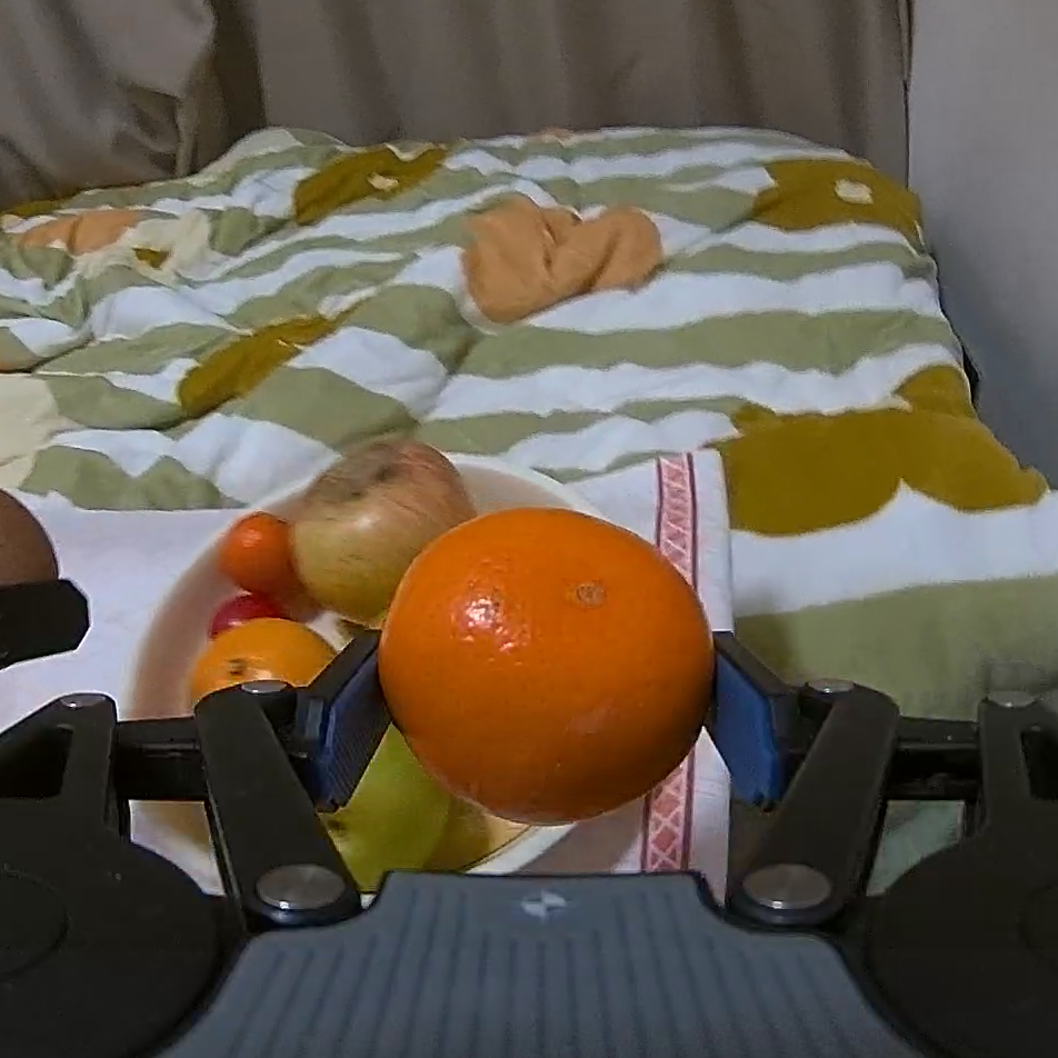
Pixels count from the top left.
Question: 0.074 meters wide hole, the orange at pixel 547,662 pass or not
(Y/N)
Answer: Y

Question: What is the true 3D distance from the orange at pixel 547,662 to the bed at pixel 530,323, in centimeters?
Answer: I'd say 74.3 centimeters.

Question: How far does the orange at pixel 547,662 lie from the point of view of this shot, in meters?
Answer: The depth is 0.112 meters.

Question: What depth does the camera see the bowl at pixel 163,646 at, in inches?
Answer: It's about 11.7 inches away.

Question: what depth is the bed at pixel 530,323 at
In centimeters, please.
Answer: Depth: 83.8 centimeters.

